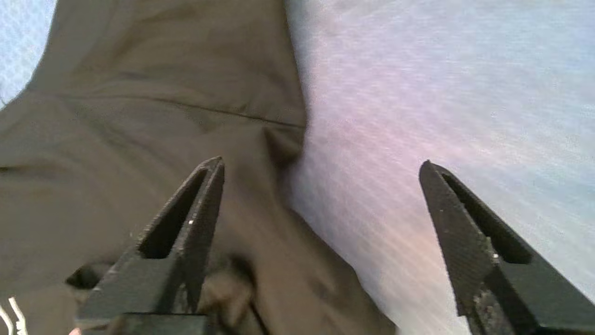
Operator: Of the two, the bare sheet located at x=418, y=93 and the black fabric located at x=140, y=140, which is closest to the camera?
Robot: the bare sheet
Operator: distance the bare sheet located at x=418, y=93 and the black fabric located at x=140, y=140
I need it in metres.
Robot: The distance is about 0.171 m.
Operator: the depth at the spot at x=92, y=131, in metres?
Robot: I'd estimate 0.210 m.
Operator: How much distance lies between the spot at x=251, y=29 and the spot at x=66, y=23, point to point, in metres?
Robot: About 0.143 m apart.
